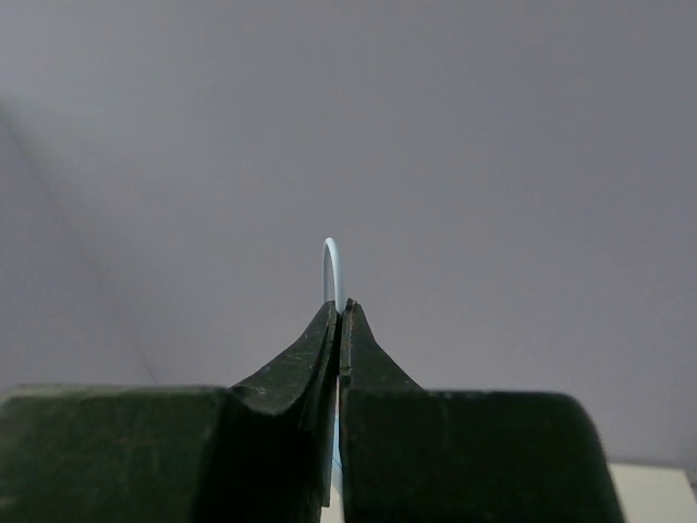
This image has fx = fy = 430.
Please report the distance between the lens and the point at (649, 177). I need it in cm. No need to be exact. 55 centimetres
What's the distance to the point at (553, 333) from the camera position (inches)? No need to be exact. 27 inches
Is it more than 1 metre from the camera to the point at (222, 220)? no
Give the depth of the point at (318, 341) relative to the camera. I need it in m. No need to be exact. 0.10 metres
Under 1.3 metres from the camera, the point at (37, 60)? yes
